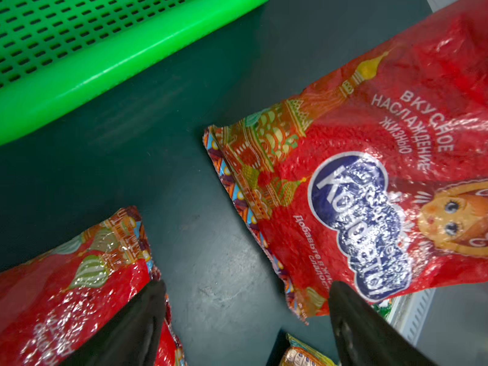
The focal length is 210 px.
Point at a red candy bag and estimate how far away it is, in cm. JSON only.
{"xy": [402, 164], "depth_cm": 13.9}
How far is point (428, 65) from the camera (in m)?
0.12
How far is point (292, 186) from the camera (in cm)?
16.4
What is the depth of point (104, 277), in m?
0.14
